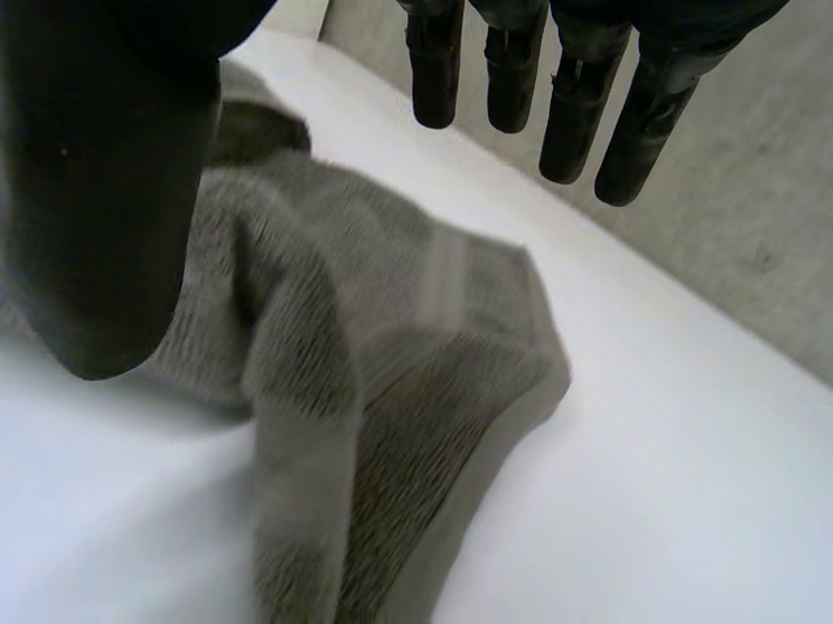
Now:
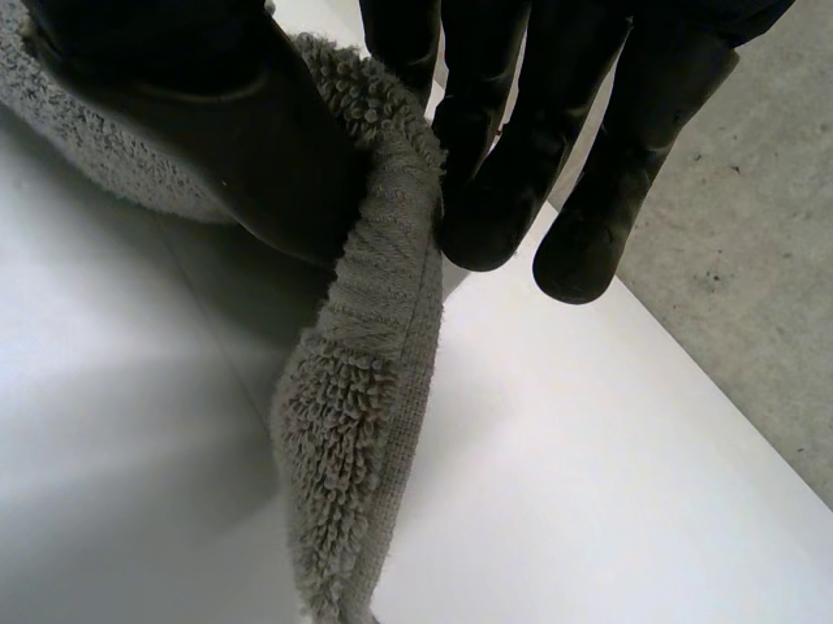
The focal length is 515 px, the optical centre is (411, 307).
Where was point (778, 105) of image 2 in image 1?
[792, 82]
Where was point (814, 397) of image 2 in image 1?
out of view
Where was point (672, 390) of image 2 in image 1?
[751, 380]
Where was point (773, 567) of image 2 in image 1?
out of view
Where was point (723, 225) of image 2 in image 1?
[761, 206]
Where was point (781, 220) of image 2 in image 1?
[821, 190]
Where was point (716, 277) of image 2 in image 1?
[766, 257]
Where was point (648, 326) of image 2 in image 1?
[710, 318]
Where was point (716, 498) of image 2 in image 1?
[826, 484]
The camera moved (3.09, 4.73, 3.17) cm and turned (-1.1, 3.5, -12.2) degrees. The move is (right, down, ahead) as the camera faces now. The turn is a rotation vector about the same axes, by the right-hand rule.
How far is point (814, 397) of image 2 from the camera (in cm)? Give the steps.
Match in image 1: out of view, so can't triangulate
Depth ~ 51.7 cm
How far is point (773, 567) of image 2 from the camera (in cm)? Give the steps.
Match in image 1: out of view, so can't triangulate
Depth ~ 35.1 cm
